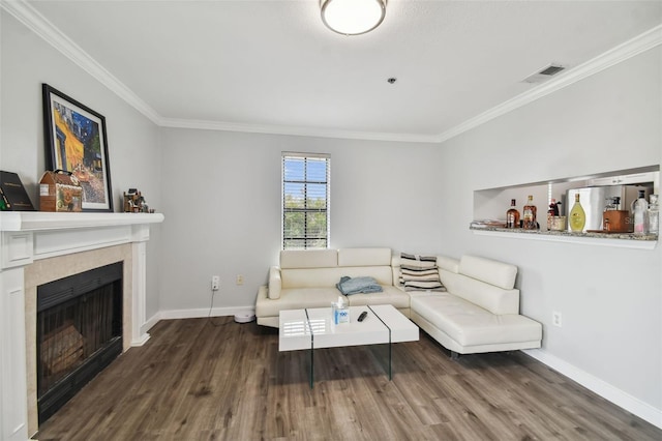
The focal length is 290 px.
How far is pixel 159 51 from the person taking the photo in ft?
6.80

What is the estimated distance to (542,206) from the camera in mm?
3166

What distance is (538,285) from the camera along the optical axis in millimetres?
2641

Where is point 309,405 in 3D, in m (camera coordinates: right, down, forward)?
(-0.15, 1.28, 2.00)

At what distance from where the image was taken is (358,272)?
3.82 metres

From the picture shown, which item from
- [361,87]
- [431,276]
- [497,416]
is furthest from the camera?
[431,276]

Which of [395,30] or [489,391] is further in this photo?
[489,391]

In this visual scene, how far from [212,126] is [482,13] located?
10.1ft

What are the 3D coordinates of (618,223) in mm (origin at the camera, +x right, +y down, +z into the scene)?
(2063, 19, 2070)

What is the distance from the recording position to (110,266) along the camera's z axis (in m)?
2.49

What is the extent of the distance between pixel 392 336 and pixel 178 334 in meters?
2.32

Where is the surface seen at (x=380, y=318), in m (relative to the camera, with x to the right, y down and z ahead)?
(0.45, 0.90, 2.65)

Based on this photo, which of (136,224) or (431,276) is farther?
(431,276)

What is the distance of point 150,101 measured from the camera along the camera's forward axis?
118 inches

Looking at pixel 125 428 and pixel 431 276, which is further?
pixel 431 276

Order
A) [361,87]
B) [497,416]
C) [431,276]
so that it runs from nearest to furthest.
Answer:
[497,416] < [361,87] < [431,276]

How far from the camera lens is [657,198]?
1.85 m

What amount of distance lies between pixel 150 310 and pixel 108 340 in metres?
0.79

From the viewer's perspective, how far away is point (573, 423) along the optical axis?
1831 mm

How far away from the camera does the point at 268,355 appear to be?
270 centimetres

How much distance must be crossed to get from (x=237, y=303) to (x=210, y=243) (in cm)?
85

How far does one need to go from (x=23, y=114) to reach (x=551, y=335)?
13.5 feet

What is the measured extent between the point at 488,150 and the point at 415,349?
7.60 feet
